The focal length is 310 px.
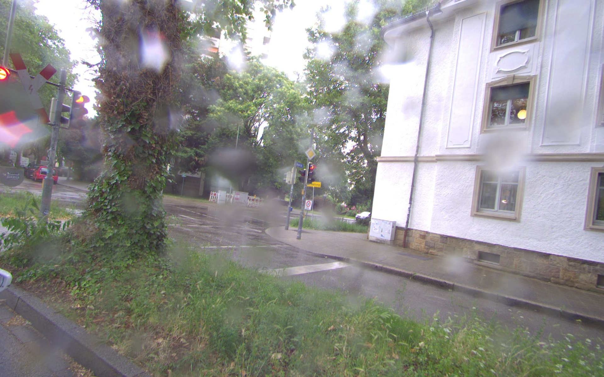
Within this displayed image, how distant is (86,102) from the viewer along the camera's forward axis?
712 centimetres

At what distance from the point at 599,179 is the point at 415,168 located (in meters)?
5.81

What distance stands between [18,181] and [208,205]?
1961cm

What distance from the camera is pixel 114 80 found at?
4102 mm

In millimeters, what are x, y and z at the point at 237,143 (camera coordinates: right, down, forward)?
(-6977, -5427, 32748)

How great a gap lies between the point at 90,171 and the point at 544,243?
47980 mm

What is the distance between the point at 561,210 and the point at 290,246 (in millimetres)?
8757

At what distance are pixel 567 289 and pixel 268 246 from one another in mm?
8865

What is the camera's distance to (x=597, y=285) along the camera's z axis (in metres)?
8.84

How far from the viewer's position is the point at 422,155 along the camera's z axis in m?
13.4

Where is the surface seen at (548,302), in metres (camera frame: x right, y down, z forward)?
(5.54, 2.30, 7.02)

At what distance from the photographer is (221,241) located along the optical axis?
965 centimetres

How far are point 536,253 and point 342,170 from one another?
1268 cm

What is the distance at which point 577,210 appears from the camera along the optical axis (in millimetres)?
9346

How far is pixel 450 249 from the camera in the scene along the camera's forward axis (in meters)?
11.8

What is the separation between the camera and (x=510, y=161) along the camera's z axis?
10701 millimetres

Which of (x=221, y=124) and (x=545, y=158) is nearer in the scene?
(x=545, y=158)

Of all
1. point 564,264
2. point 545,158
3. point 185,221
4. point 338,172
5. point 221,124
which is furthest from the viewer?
point 221,124

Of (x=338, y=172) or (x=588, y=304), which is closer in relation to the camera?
(x=588, y=304)

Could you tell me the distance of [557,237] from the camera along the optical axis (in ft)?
31.6

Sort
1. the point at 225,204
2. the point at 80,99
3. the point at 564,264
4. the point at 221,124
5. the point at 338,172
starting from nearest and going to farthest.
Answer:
the point at 80,99 → the point at 564,264 → the point at 338,172 → the point at 225,204 → the point at 221,124

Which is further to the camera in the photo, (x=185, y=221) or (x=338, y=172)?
(x=338, y=172)

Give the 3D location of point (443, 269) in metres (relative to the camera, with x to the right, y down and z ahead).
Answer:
(4.30, 2.15, 9.55)
